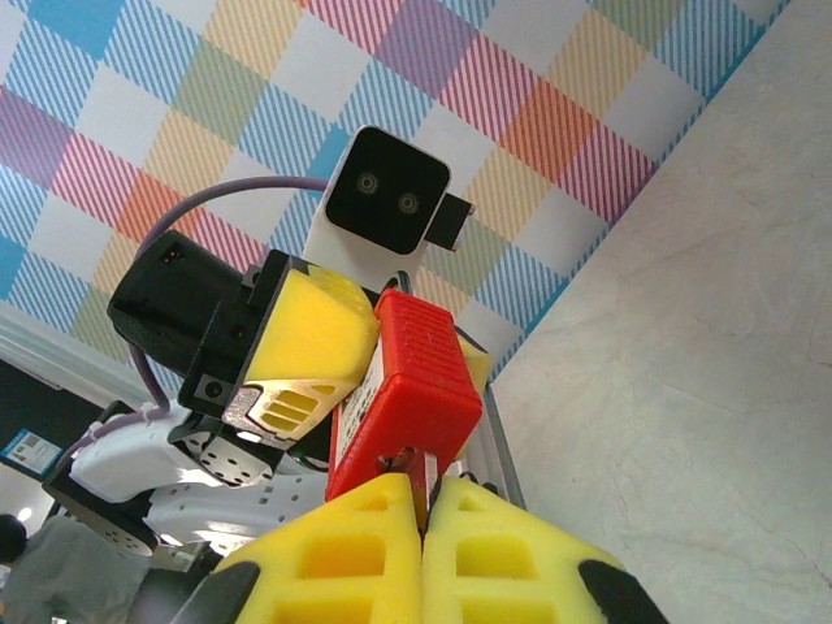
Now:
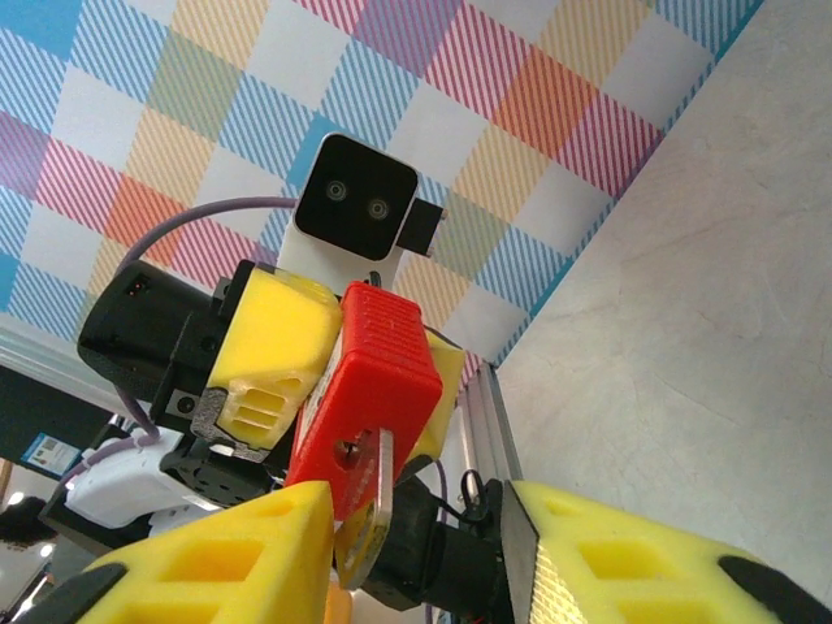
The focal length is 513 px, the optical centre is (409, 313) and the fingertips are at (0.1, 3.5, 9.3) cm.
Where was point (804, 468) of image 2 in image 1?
[796, 445]
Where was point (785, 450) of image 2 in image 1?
[778, 430]
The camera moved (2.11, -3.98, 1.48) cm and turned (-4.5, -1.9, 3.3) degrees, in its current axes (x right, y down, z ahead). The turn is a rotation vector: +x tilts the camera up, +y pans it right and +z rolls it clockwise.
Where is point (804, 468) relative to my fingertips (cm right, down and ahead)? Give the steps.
Match in image 1: (796, 445)
Lens distortion: small
Without the rotation = (796, 445) rotated by (4.5, 1.9, -3.3) degrees = (823, 383)
Shift in y = 383 - 468 = -85 px
Pixels from centre = 383 - 313 = 70 px
Depth = (focal length * move down - pixels from centre * move ahead) / shift = (513 * (-3.98) - 70 * 1.48) / (-85) = (-2041.74 - 103.6) / (-85) = -2145.34 / (-85) = 25.2 cm
Right of the camera ≈ 19.6 cm
Down from the camera ≈ 7.7 cm
Offset = (right, down, depth) - fingertips = (19.6, 7.7, 25.2) - (0.1, 3.5, 9.3) = (19.5, 4.2, 15.9) cm
Between the fingers? no
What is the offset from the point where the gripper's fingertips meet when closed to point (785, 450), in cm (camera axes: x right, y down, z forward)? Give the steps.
Match in image 1: (778, 430)
Lens distortion: small
Without the rotation = (778, 430) rotated by (4.5, 1.9, -3.3) degrees = (804, 369)
Shift in y = 369 - 450 = -81 px
Pixels from centre = 369 - 313 = 56 px
Depth = (focal length * move down - pixels from centre * move ahead) / shift = (513 * (-3.98) - 56 * 1.48) / (-81) = (-2041.74 - 82.88) / (-81) = -2124.62 / (-81) = 26.2 cm
Right of the camera ≈ 19.5 cm
Down from the camera ≈ 7.1 cm
Offset = (right, down, depth) - fingertips = (19.5, 7.1, 26.2) - (0.1, 3.5, 9.3) = (19.4, 3.6, 16.9) cm
Between the fingers? no
